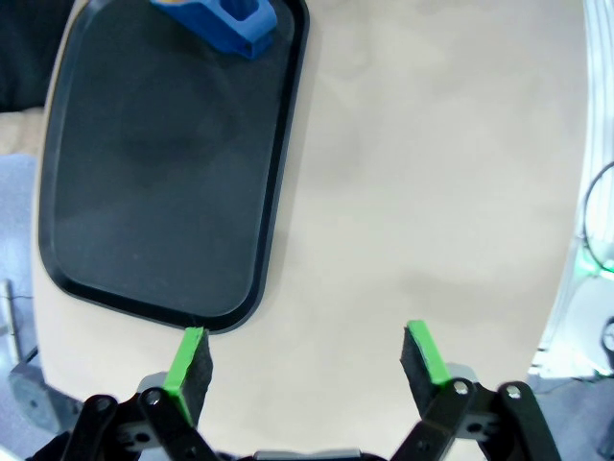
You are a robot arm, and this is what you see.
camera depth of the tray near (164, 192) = 12 in
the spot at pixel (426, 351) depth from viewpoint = 4 in
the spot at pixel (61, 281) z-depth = 13 in
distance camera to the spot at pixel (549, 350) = 18 in
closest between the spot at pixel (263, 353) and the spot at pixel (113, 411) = the spot at pixel (113, 411)
